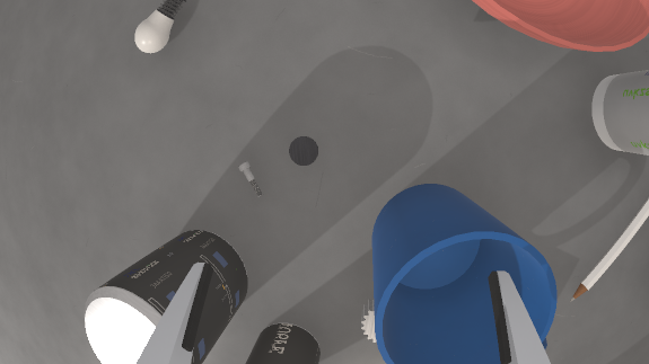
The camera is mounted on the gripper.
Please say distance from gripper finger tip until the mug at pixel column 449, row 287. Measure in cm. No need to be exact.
13 cm.

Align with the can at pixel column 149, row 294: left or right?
My answer: left.

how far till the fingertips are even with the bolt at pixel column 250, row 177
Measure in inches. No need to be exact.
4 in forward.

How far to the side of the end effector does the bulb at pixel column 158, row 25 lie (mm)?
From here, 142 mm to the left.

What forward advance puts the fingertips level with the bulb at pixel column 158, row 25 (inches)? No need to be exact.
6 in or so.

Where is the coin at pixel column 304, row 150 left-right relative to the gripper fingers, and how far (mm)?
Around 37 mm to the left.

